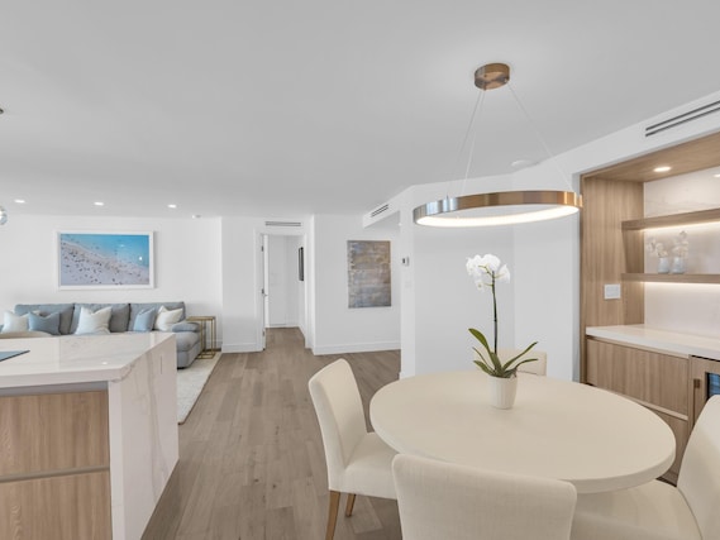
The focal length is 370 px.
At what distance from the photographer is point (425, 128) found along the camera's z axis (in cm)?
252

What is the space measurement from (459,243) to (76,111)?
3243 millimetres

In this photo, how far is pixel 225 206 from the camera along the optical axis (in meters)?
5.45

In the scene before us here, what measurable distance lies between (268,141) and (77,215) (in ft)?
17.1

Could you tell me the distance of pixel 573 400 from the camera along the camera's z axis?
5.62 feet

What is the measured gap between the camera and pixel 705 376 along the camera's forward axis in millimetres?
2094

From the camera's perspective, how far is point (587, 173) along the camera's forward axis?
2831 millimetres

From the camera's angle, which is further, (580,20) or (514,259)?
(514,259)

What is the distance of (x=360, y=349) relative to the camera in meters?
6.33

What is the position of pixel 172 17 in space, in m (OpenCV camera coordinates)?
(-0.70, -0.94, 1.42)

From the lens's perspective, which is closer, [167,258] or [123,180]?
[123,180]

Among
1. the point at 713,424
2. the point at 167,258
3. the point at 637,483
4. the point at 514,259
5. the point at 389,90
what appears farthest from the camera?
the point at 167,258

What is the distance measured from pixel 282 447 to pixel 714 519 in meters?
2.57

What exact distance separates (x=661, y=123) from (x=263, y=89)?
7.73 ft

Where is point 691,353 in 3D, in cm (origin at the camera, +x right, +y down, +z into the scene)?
(201, 51, 217)

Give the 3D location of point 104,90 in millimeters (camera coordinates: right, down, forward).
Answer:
(-1339, -944, 2012)

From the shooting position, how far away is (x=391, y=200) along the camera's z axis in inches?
189

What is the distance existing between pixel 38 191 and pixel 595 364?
605cm

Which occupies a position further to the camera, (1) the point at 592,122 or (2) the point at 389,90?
(1) the point at 592,122

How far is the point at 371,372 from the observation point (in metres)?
5.04

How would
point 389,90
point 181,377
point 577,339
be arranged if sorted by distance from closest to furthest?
1. point 389,90
2. point 577,339
3. point 181,377

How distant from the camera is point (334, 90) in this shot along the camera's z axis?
1995 mm

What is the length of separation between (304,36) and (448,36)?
590 millimetres
